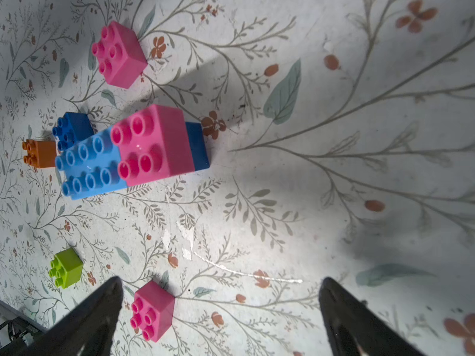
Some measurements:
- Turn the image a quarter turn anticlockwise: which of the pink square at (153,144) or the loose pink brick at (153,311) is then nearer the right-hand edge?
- the loose pink brick
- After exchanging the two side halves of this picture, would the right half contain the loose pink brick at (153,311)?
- yes
